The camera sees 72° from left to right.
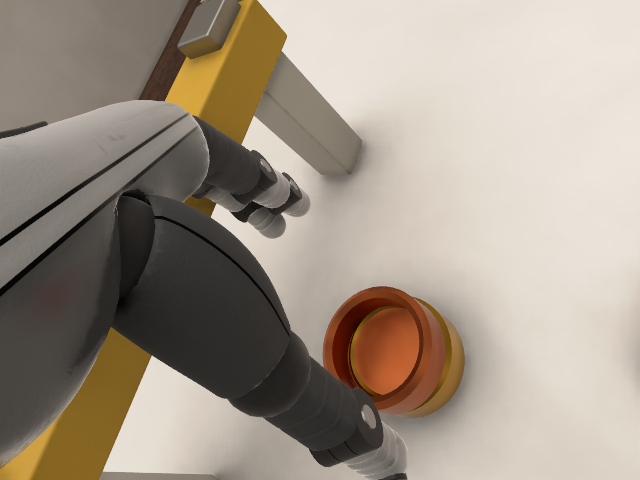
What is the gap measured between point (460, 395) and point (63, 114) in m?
3.129

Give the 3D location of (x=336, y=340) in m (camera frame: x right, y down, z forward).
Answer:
(0.009, 0.053, 0.231)

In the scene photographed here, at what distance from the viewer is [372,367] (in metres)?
0.226

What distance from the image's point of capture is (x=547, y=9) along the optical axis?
0.280m

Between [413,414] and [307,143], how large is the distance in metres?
0.180

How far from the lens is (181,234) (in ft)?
0.273

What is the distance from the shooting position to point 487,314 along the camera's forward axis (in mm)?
224

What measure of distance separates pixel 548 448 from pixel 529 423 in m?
0.012

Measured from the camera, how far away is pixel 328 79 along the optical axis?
0.387 metres

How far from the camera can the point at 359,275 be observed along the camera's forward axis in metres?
0.281

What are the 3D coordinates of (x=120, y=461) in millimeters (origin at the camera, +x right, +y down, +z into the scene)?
(-155, 173, 342)

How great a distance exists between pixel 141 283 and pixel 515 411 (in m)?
0.184

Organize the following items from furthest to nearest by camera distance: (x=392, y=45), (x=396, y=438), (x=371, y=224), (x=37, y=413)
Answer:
(x=392, y=45)
(x=371, y=224)
(x=396, y=438)
(x=37, y=413)

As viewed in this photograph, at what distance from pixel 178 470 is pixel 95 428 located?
139 millimetres

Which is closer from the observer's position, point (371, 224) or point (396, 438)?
point (396, 438)

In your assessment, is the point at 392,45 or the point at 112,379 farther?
the point at 392,45

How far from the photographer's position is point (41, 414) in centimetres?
6.2

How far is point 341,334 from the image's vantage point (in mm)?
234

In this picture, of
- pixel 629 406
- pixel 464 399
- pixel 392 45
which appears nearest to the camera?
pixel 629 406

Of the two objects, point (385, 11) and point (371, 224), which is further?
point (385, 11)

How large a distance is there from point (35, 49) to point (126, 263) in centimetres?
320.2

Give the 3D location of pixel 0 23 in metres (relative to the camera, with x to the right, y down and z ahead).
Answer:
(-1.783, -1.208, 2.452)

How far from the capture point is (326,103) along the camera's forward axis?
11.57 inches
